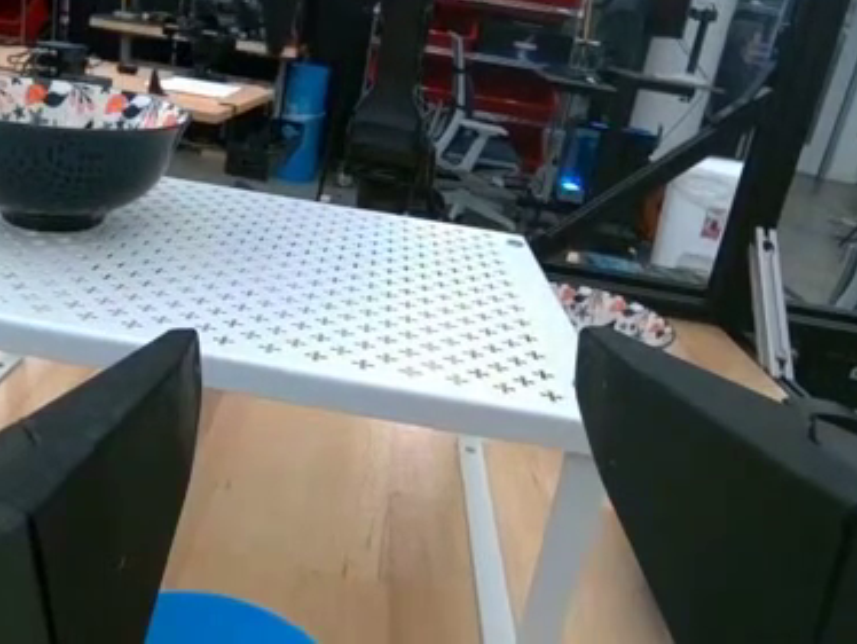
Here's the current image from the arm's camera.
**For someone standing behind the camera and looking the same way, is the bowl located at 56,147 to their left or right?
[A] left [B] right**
A

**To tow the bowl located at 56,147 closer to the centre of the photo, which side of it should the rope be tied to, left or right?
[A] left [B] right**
B

